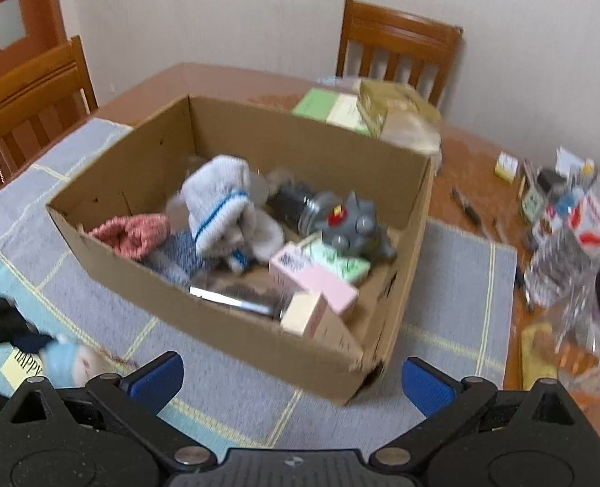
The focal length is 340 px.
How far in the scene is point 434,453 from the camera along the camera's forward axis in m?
0.05

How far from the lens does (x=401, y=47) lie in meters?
0.92

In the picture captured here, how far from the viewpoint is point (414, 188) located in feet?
1.07

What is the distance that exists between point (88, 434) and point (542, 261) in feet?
1.38

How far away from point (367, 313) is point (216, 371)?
146 mm

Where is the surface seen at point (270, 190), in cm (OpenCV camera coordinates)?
(-3.0, -5.5, 34.8)

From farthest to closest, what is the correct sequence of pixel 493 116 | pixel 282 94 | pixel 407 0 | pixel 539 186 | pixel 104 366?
pixel 493 116, pixel 407 0, pixel 282 94, pixel 539 186, pixel 104 366

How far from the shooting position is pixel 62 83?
646 millimetres

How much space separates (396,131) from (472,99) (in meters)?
0.80

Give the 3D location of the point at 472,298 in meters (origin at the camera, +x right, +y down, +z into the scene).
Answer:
(0.183, 0.054, 0.321)

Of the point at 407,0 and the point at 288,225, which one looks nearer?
the point at 288,225

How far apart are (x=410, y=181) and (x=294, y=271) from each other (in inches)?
5.85

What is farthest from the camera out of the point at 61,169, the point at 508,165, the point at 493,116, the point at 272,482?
the point at 493,116

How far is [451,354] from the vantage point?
0.918 ft

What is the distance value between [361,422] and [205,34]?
147.7 centimetres

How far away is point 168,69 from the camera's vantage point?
0.69 meters

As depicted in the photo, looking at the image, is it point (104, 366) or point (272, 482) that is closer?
point (272, 482)

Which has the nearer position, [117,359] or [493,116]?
[117,359]

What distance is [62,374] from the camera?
0.15 metres

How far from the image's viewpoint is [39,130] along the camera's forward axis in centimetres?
66.3

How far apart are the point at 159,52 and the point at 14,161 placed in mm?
999

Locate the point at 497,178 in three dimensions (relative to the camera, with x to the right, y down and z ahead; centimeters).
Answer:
(32.5, -11.5, 48.6)

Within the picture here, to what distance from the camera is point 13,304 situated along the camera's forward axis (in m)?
0.17
